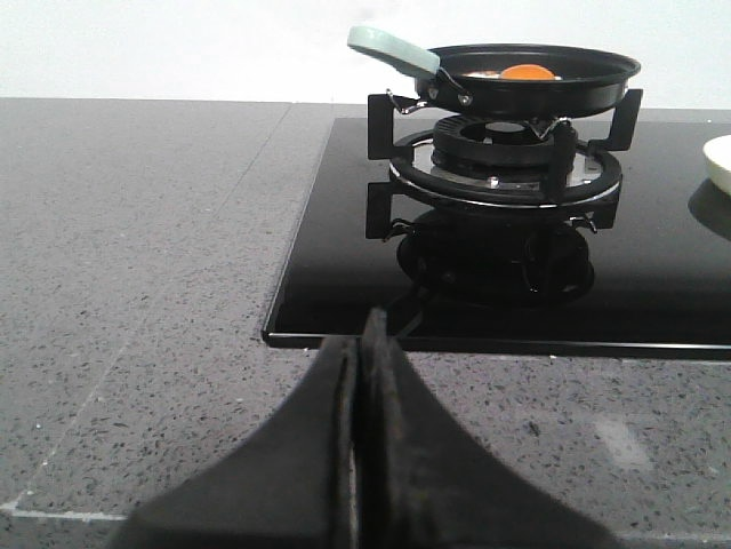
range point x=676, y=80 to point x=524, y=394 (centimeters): 62.2
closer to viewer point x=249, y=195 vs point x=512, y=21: point x=249, y=195
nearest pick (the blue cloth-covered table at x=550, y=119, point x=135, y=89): not visible
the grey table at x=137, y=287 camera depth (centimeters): 29.4
